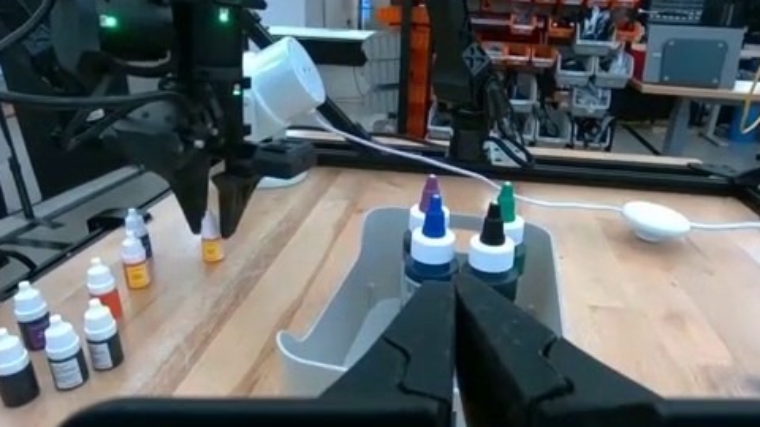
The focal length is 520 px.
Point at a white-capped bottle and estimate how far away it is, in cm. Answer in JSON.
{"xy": [67, 358], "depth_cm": 31.3}
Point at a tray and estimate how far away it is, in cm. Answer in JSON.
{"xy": [361, 307], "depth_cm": 38.0}
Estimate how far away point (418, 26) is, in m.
2.31
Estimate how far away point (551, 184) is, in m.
0.70
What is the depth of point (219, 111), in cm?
40.8
